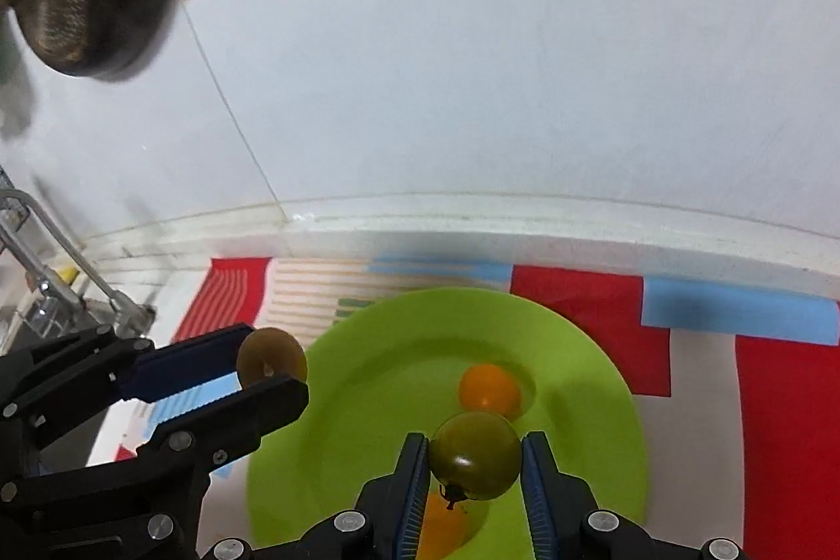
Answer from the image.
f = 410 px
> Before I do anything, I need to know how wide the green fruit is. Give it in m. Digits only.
0.025
